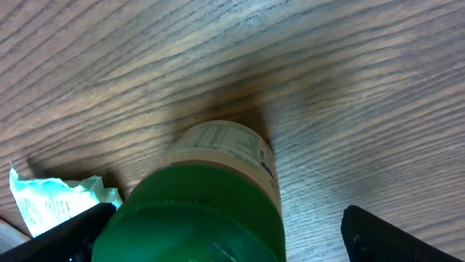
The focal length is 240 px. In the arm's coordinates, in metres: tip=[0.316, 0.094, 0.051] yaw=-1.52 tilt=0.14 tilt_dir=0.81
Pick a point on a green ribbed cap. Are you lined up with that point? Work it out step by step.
Green ribbed cap: pixel (196, 215)
Where the gripper would land: (239, 154)
Error right in the image ≈ -0.007 m
Error up in the image ≈ 0.019 m, ignoring height (the point only appears below the landing spot because of the viewpoint)
Image right, in the arm's axes = (cos(yaw), sin(yaw)) = (cos(-1.52), sin(-1.52)) = (0.051, -0.999)
Image up, in the arm's axes = (-sin(yaw), cos(yaw)) = (0.999, 0.051)
Move = error right × image right + error up × image up = -0.007 × (0.051, -0.999) + 0.019 × (0.999, 0.051) = (0.019, 0.008) m
Target = tip + move = (0.316, 0.094) + (0.019, 0.008) = (0.335, 0.102) m
Length of the move = √(0.019² + 0.008²) = 0.021 m
Lined up (within 0.02 m)? 0.021 ≥ 0.02, so no
